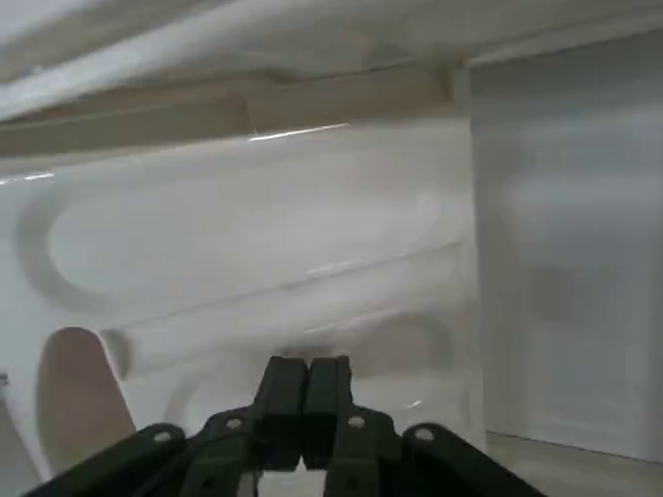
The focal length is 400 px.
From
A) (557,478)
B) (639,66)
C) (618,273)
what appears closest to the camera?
(639,66)

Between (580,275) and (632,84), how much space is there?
95 mm

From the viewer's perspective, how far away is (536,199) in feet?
0.688

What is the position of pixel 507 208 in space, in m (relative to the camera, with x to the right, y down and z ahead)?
(0.094, -0.024, 0.218)

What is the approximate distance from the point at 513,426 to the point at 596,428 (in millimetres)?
47

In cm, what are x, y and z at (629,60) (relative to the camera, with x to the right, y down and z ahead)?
(13.0, -8.5, 17.6)

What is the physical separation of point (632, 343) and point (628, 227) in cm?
6.5

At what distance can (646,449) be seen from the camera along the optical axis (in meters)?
0.230

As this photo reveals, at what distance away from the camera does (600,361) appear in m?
0.223

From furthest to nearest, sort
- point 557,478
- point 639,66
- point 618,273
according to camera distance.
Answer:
point 557,478
point 618,273
point 639,66

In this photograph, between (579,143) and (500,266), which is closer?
(579,143)

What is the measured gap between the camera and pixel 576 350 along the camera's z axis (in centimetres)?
22.7

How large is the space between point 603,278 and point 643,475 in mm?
127

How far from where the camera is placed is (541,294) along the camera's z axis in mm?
225

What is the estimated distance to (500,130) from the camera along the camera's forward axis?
206 millimetres

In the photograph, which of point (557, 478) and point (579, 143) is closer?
point (579, 143)

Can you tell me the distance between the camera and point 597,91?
0.602 feet

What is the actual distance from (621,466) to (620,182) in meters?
0.173

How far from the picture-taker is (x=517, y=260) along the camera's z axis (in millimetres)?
224

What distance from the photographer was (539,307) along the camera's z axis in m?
0.228

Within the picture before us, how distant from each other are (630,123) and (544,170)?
0.130ft

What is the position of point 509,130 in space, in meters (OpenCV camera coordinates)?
(0.090, -0.063, 0.205)

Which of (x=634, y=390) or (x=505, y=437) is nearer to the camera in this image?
(x=634, y=390)
